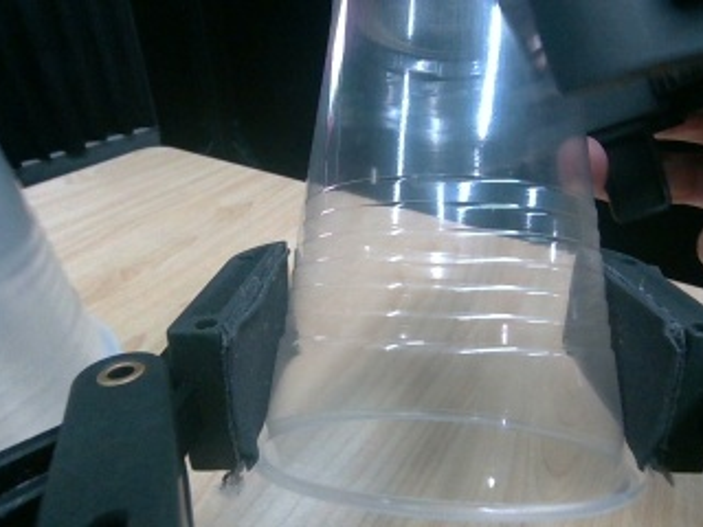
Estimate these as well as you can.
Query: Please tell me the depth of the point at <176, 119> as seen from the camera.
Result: 140.7 cm, roughly.
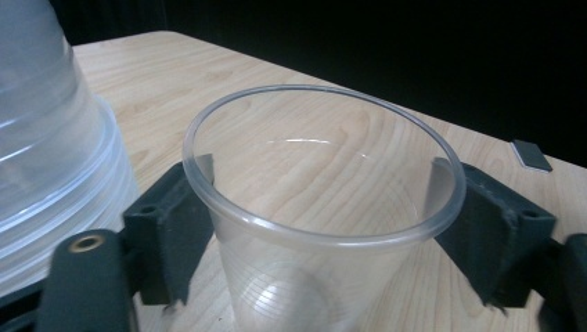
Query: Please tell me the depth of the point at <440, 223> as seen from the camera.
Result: 7.1 cm, roughly.
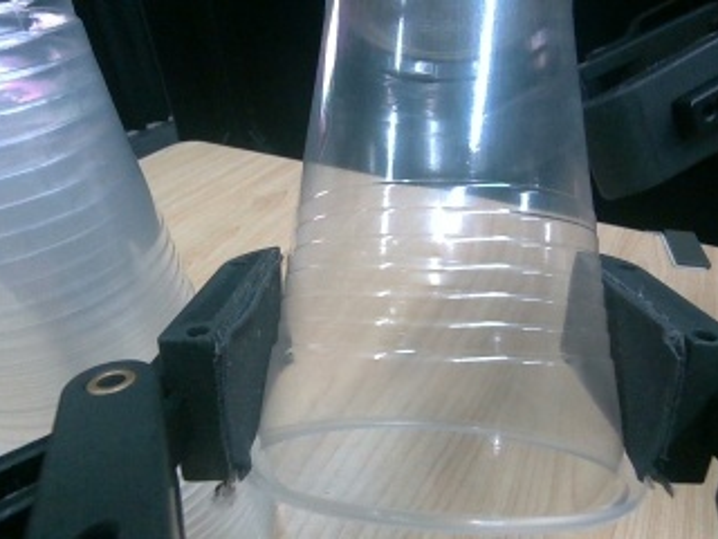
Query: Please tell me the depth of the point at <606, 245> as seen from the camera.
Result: 34.0 cm, roughly.
